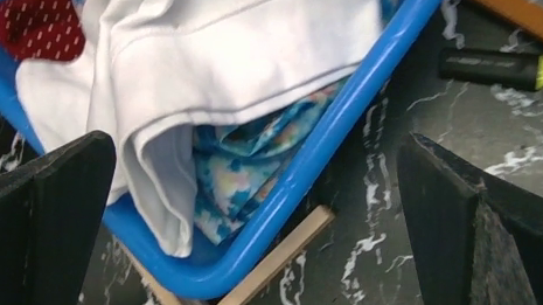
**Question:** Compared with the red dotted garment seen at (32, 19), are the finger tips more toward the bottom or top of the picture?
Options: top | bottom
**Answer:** bottom

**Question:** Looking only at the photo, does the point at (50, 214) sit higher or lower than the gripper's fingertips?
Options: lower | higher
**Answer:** lower

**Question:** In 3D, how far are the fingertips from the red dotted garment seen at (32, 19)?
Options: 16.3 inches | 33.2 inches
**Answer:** 16.3 inches

